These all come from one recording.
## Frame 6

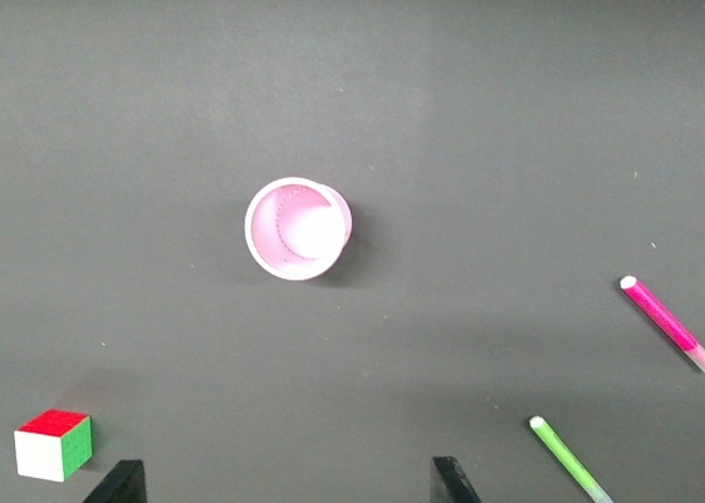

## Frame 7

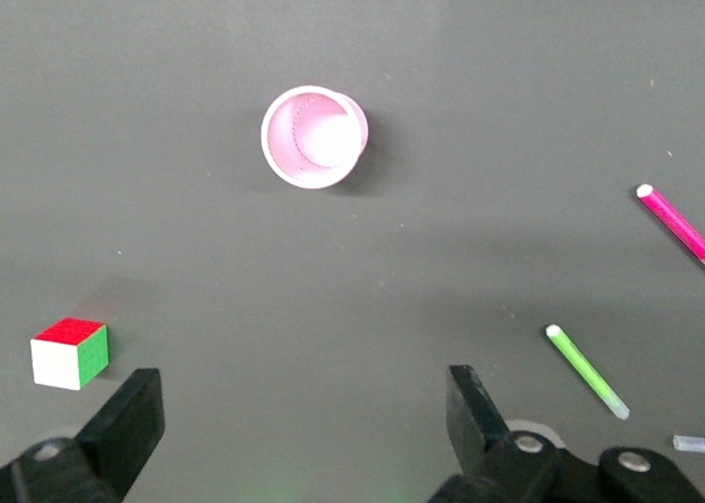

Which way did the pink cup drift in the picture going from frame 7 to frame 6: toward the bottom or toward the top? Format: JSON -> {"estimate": "toward the bottom"}
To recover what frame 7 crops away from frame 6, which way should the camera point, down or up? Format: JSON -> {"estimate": "up"}
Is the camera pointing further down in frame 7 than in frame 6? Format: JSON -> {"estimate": "yes"}
